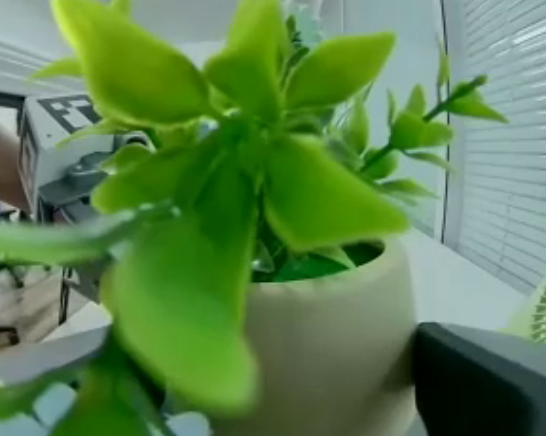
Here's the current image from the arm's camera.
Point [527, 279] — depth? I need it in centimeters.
About 32.7 cm.
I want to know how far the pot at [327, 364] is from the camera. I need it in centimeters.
Looks like 7.8 cm.
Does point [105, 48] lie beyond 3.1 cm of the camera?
Yes.
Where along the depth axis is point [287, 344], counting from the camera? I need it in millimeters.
The depth is 77 mm.
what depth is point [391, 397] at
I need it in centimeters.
Maybe 8.7 cm.
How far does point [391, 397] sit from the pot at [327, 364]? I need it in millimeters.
roughly 33 mm
